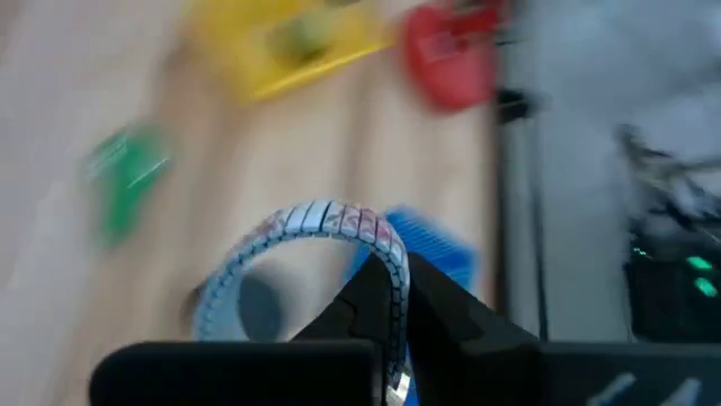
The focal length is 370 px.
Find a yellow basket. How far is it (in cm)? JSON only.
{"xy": [233, 23], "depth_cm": 35.0}
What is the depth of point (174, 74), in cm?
31.0
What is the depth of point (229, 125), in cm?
32.6
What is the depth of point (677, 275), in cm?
231.4
